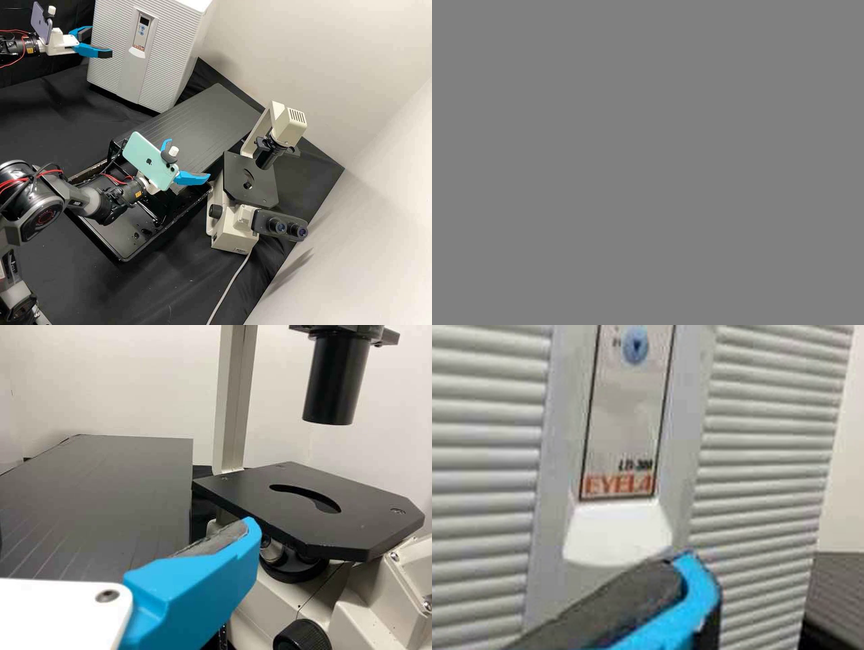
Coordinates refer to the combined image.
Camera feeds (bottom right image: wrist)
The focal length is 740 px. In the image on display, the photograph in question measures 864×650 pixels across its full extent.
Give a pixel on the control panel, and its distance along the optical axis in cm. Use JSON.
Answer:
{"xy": [636, 343], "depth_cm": 26.2}

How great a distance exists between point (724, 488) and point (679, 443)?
37 mm

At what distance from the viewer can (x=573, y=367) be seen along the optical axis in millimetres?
244

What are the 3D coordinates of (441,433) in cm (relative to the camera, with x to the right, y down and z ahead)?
(-6.0, -1.6, 21.4)

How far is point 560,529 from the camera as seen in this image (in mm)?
253

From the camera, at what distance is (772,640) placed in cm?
36.4

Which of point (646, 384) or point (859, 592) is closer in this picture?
point (646, 384)

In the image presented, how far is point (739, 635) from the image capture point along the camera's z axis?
0.34m

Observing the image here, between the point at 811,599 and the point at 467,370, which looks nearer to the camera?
the point at 467,370

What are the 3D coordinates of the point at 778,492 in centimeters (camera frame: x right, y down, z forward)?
(5.9, 0.3, 34.3)

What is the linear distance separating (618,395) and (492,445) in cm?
5.4

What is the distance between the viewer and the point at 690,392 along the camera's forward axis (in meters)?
0.28

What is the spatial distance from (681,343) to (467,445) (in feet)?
0.31

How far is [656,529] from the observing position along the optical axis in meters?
0.29

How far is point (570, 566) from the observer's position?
259 millimetres

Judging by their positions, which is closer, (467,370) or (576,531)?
(467,370)

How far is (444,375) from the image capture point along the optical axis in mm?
211

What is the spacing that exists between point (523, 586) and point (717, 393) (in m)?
0.11
